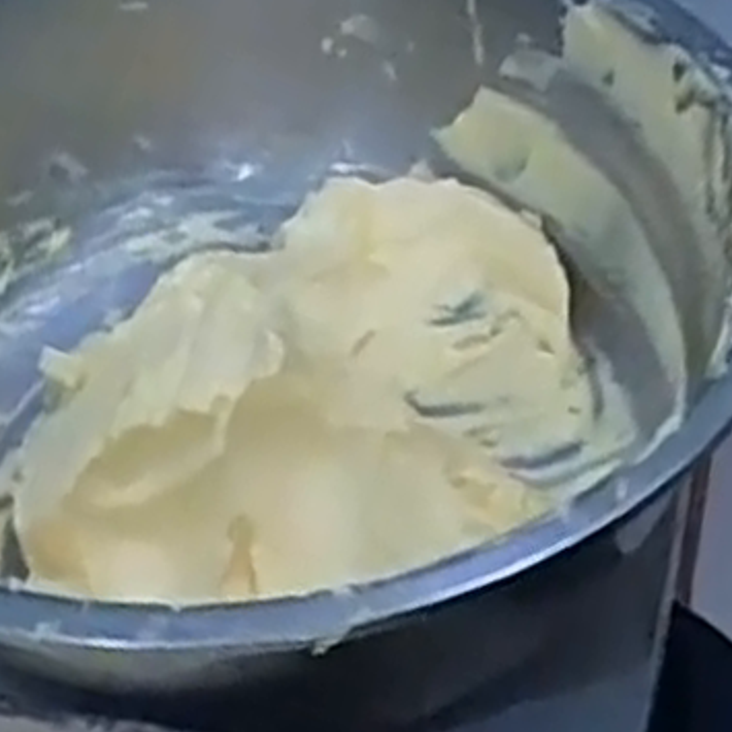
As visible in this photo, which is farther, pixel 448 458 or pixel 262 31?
pixel 262 31

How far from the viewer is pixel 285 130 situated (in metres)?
0.719

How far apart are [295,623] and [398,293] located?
0.293 meters

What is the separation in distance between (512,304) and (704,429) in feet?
0.760

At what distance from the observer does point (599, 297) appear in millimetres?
667

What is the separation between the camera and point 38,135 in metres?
0.687

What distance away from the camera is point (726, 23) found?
1402mm

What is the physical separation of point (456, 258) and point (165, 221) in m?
0.142

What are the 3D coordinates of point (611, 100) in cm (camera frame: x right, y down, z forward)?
(10.3, -11.2, 63.3)

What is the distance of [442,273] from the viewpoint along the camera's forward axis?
68.6 centimetres

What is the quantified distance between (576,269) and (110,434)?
226mm

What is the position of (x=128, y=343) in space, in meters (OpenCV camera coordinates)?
(-0.094, -0.009, 0.607)

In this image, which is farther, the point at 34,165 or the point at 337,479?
the point at 34,165

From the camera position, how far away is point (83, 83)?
27.19 inches

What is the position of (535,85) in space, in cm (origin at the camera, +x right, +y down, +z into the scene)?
(7.5, -12.5, 66.8)

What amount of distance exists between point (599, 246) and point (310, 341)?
0.445ft

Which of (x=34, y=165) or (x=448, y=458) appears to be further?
(x=34, y=165)

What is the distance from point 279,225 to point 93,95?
0.107 meters

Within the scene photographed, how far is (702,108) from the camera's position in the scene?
57.5 centimetres

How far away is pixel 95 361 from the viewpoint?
0.603 m

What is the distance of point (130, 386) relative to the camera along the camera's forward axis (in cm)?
59.0
